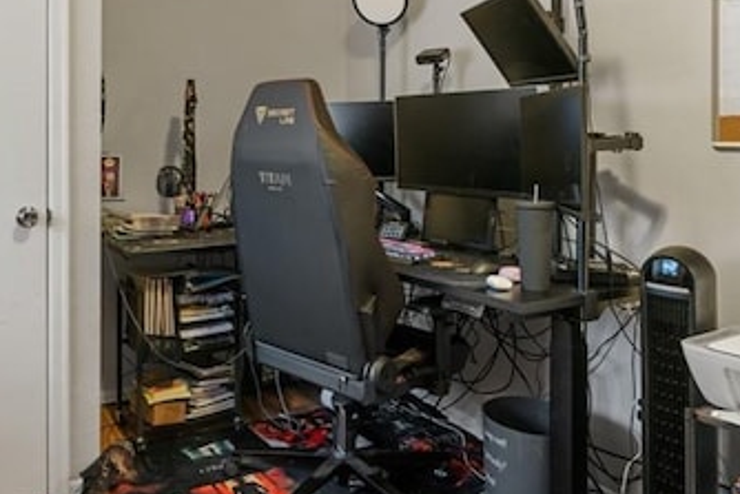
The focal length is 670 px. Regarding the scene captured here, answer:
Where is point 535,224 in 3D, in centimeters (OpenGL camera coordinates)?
(44, 7, -191)

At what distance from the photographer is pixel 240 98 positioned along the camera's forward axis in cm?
325

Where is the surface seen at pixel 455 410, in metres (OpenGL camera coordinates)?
(0.34, -0.68, -3.01)

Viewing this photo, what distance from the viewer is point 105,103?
2870mm

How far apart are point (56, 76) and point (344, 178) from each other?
1.05 metres

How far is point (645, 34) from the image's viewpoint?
214 cm

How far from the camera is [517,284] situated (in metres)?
1.98

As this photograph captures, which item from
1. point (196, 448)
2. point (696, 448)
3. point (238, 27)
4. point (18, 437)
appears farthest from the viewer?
point (238, 27)

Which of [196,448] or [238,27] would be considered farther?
[238,27]

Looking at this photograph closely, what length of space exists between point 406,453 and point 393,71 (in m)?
1.75

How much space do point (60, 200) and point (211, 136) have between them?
120cm

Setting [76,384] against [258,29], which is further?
[258,29]

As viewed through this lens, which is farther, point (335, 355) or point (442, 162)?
point (442, 162)

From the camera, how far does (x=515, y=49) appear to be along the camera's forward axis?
2.25 meters

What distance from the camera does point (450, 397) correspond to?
9.88 feet

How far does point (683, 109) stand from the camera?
2.08 metres

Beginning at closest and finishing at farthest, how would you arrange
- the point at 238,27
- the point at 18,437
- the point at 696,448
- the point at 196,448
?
the point at 696,448
the point at 18,437
the point at 196,448
the point at 238,27

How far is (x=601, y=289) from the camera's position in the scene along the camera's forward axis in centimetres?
203

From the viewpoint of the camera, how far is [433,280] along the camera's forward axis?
6.68 ft

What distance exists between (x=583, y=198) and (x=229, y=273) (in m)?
1.47

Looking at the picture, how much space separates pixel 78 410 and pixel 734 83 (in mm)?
2262

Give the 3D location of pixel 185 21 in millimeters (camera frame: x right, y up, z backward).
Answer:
(-896, 1092, -3033)

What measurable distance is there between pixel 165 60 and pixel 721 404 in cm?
253
